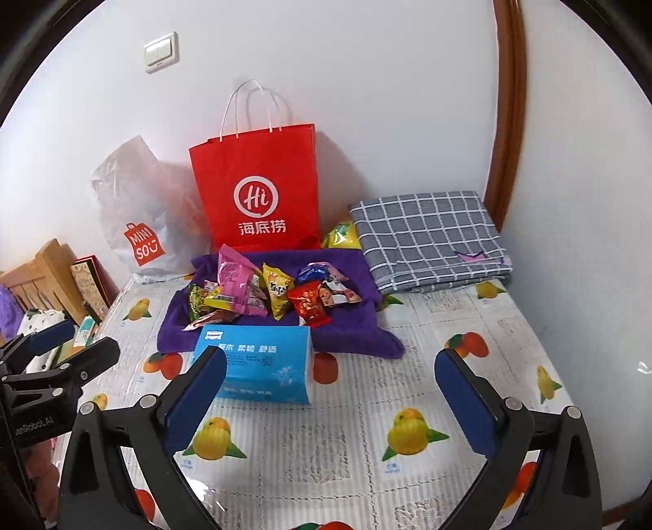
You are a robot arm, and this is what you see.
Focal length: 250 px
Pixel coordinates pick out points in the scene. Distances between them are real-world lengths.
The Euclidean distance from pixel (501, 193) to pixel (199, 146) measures 27.7 in.
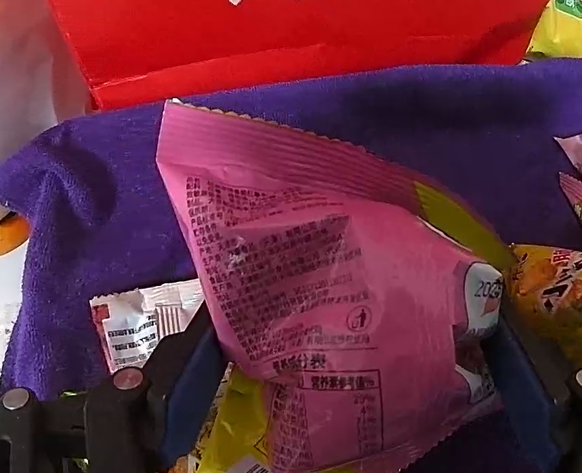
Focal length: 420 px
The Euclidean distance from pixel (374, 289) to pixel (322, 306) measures 0.4 in.
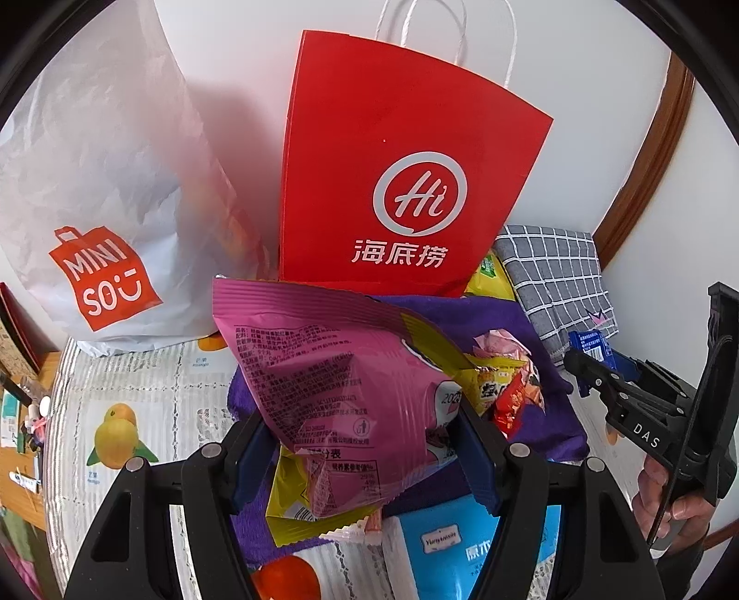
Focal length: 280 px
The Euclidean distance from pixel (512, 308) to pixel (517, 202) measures 7.3 in.
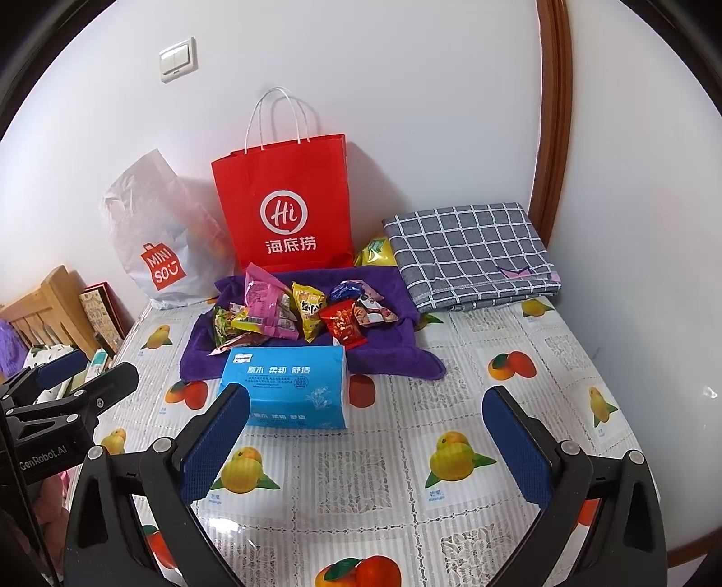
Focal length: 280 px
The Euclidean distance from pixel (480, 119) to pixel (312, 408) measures 23.9 in.
